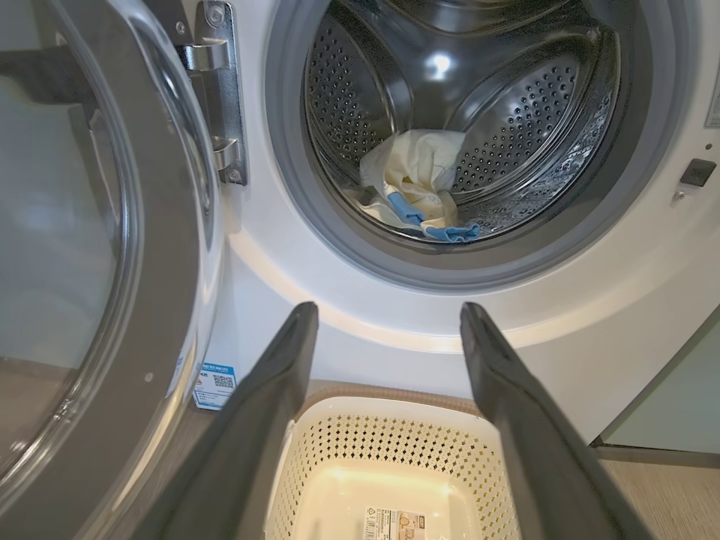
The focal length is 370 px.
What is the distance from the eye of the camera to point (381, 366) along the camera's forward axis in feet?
1.493

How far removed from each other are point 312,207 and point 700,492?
2.454 ft

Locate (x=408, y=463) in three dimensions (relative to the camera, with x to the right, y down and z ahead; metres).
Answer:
(0.069, 0.276, 0.522)

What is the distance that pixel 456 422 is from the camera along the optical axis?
0.470m

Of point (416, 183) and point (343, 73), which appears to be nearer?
point (416, 183)

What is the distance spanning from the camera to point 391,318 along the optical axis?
0.419m

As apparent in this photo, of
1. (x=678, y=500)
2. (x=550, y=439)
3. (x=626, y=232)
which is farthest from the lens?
(x=678, y=500)

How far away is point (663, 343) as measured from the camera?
36.7cm

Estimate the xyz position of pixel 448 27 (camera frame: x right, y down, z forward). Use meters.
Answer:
(0.133, -0.370, 0.533)

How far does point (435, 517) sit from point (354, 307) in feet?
1.032

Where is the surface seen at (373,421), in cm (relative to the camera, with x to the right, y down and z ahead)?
(1.9, 20.3, 49.4)

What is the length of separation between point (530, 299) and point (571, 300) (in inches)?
1.64

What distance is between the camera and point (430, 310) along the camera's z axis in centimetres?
40.6

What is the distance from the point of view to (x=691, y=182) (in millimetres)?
276

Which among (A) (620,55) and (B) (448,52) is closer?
(A) (620,55)

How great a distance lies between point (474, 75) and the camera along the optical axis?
0.575 m

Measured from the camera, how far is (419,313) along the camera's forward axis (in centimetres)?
41.1

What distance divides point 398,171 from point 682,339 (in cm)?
36.9

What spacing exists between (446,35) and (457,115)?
12.3 centimetres

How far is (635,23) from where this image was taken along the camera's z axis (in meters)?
0.232

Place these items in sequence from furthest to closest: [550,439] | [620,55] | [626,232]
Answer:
[626,232]
[620,55]
[550,439]

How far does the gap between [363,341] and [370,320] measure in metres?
0.028

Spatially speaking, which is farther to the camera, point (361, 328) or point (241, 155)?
point (361, 328)
